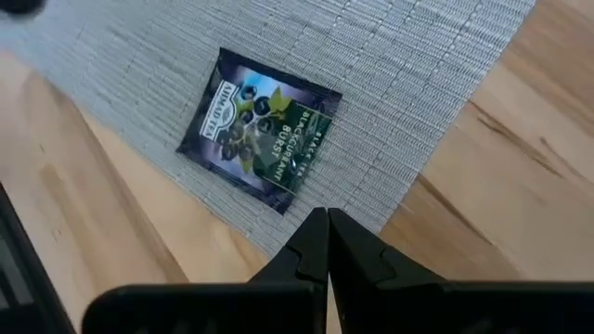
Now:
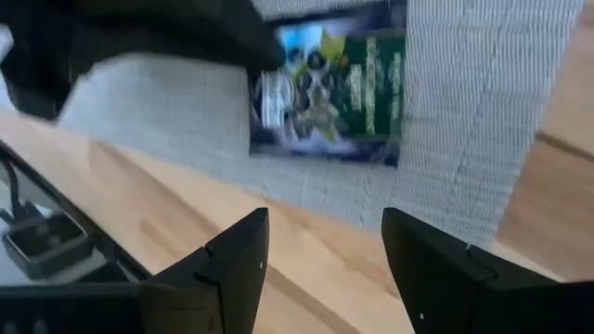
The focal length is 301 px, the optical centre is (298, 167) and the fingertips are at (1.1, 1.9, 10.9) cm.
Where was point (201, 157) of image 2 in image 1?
[135, 128]
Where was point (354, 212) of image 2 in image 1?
[244, 225]
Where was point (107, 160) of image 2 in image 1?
[43, 92]
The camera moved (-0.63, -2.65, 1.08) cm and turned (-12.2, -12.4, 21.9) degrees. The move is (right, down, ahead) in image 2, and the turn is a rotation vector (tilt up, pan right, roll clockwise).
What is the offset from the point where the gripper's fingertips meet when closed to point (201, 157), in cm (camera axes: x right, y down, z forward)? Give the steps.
In image 1: (135, 128)
Lens distortion: small
Without the rotation = (135, 128) rotated by (12.2, 12.4, -21.9) degrees = (193, 117)
Parallax in y = 117 - 157 = -40 px
Pixels from centre = 117 - 167 = -50 px
Depth = (focal length * move down - pixels from centre * move ahead) / parallax = (301 * (-2.65) - (-50) * 1.08) / (-40) = (-797.65 - (-54)) / (-40) = -743.65 / (-40) = 18.6 cm
Right of the camera = (x - centre x) * depth / focal length = (201 - 298) * 18.6 / 301 = -6.0 cm
Down from the camera = (y - centre y) * depth / focal length = (157 - 167) * 18.6 / 301 = -0.6 cm
Offset = (right, down, depth) - fingertips = (-6.0, -0.6, 18.6) - (1.1, 1.9, 10.9) = (-7.1, -2.5, 7.7) cm
If I closed now, would that point be between the fingertips? no
